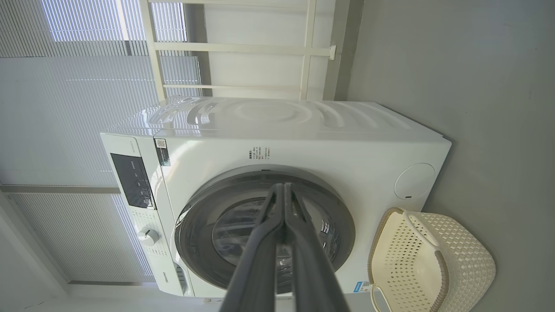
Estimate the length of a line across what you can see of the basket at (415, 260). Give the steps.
Physical size: about 28.6 cm
Edge pixels: (368, 260), (493, 260)
Apparent size = 493 - 368 = 125 px
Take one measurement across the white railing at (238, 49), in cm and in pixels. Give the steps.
Physical size: about 84.1 cm
Edge pixels: (148, 50), (335, 48)
Apparent size = sqrt((335 - 148)^2 + (50 - 48)^2) = 187 px
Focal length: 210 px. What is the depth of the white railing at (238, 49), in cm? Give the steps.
Depth = focal length * physical size / apparent size = 210 * 84.1 / 187 = 94.4 cm
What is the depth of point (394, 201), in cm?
52.1
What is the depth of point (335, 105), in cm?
63.6
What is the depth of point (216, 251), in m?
0.575
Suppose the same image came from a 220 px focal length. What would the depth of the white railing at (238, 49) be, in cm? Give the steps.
Depth = focal length * physical size / apparent size = 220 * 84.1 / 187 = 98.9 cm
